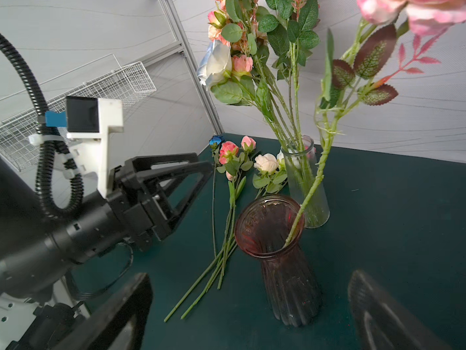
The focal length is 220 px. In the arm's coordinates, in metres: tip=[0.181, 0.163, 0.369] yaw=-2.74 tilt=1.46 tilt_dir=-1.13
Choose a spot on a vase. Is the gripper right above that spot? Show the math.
Vase: pixel (266, 219)
Where the gripper would land: below the image
Offset right in the image ≈ -0.018 m
Offset up in the image ≈ 0.188 m
Image right, in the arm's axes = (cos(yaw), sin(yaw)) = (cos(-2.74), sin(-2.74)) = (-0.920, -0.391)
Image up, in the arm's axes = (-sin(yaw), cos(yaw)) = (0.391, -0.920)
Move = offset right × image right + offset up × image up = -0.018 × (-0.920, -0.391) + 0.188 × (0.391, -0.920) = (0.090, -0.166) m
Target = tip + move = (0.181, 0.163) + (0.090, -0.166) = (0.271, -0.003) m
Distance to move = √(0.090² + (-0.166)²) = 0.189 m
Lined up (within 0.02 m)? 0.189 ≥ 0.02, so no
